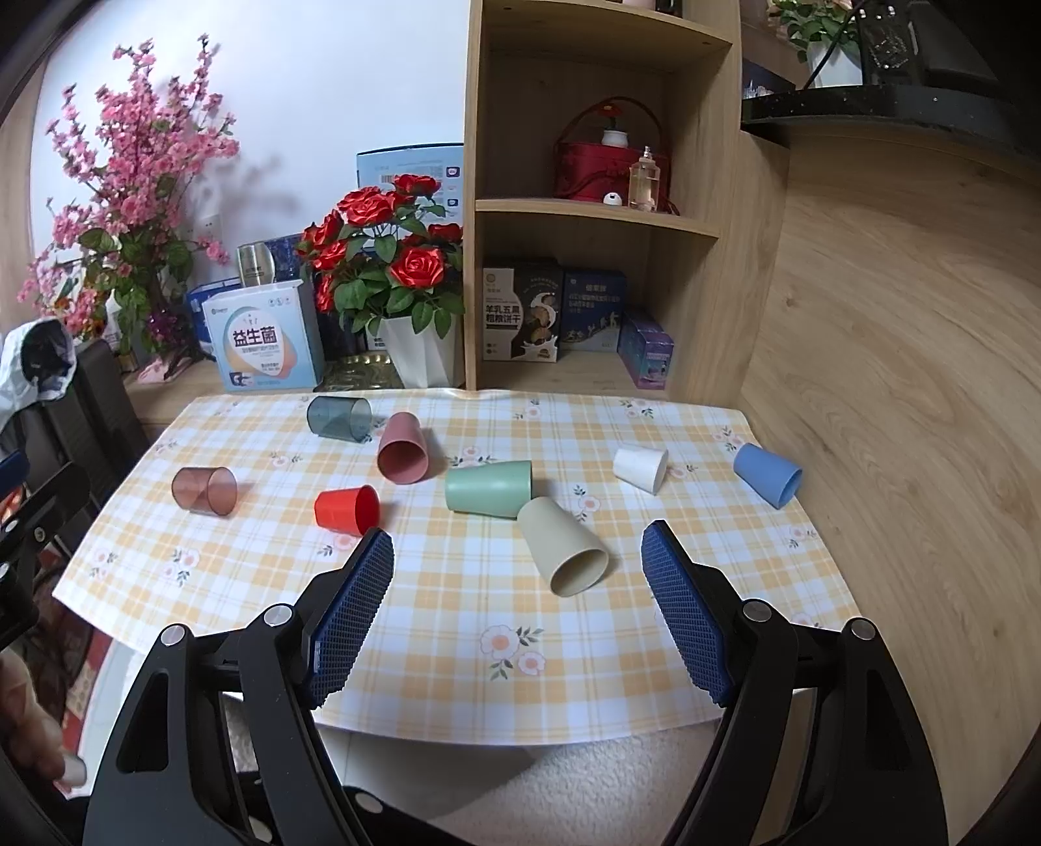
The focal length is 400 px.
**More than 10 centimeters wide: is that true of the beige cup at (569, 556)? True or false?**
False

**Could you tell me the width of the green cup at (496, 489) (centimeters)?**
Approximately 6.4 centimeters

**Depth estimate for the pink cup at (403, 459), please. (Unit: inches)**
Approximately 22.7 inches

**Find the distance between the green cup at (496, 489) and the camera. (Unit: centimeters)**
Approximately 47.5 centimeters

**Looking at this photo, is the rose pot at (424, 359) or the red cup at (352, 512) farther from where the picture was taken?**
The rose pot

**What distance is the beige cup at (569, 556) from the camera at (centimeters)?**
Approximately 37.8 centimeters

